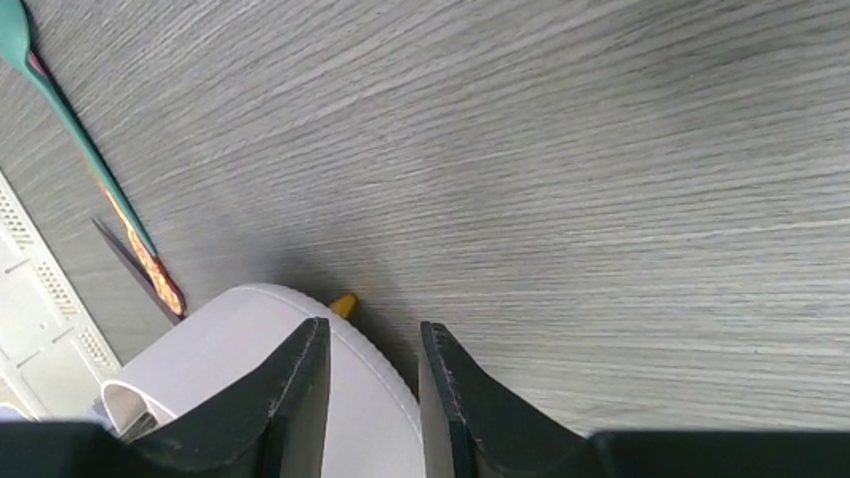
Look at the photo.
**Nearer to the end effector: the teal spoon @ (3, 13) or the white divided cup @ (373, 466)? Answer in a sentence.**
Measured against the white divided cup @ (373, 466) and the teal spoon @ (3, 13), the gripper tips sit closer to the white divided cup.

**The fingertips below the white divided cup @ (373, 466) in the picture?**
No.

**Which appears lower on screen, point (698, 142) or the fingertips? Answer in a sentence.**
In the camera image, the fingertips appear lower than point (698, 142).

